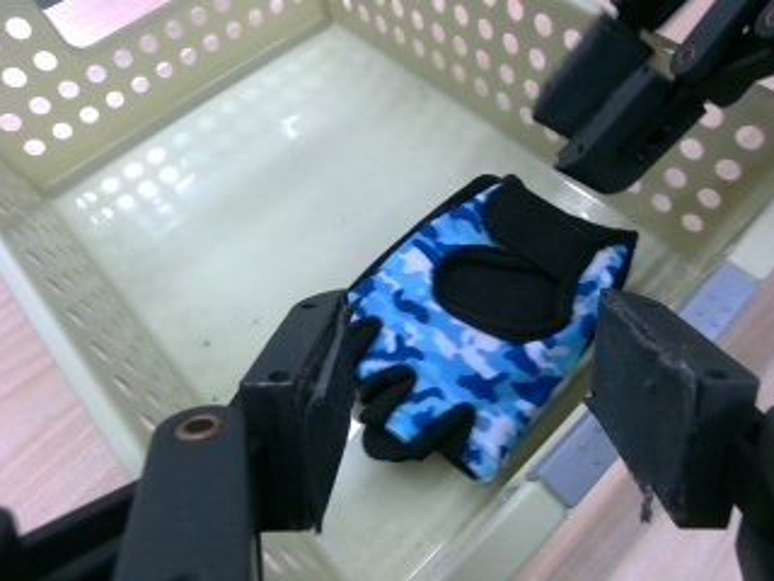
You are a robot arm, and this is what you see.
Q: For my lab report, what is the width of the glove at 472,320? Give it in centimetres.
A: It's about 12.1 centimetres across.
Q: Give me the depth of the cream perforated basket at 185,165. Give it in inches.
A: Its depth is about 10.8 inches.
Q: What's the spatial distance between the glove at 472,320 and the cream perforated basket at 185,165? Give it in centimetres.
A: approx 18.3 centimetres
